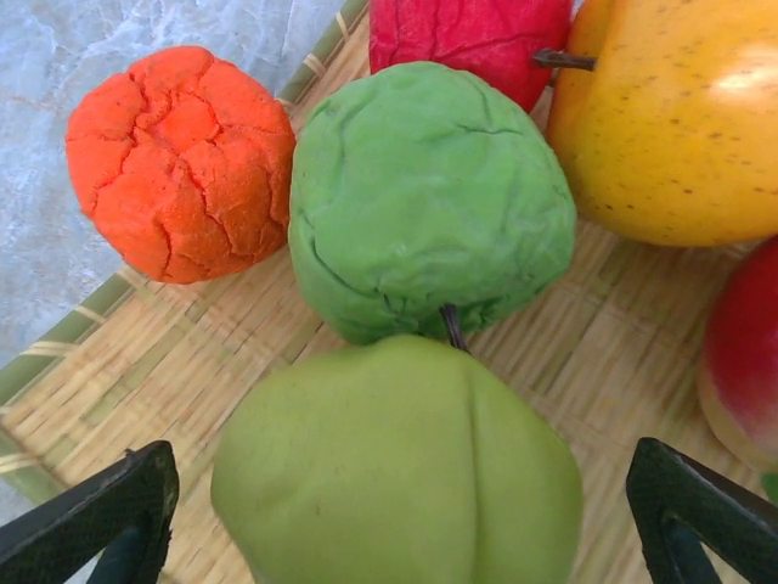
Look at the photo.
- To move the view from the yellow-orange fruit at pixel (681, 122) over to the crinkled orange ball, should the camera pan left or right?
- left
- A horizontal line sweeps up the photo from the bottom edge. Which of the crinkled orange ball or the red apple does it touch first?
- the red apple
- If the crinkled orange ball is the target, which direction of camera turn would correct the aim, left or right?
- left
- Suppose a gust pushed the round green fruit at pixel (432, 195) leftward in the camera's view. Would that bring it nearer to the red apple side to side?
- no
- To keep a tool well away from the yellow-orange fruit at pixel (681, 122), on which side of the green pear should it wait, left or right in the image?
- left
- Using a heat-style depth colormap where near is light and far is dark, would the crinkled orange ball or the green pear be the lighter patch? Answer the green pear or the crinkled orange ball.
- the green pear
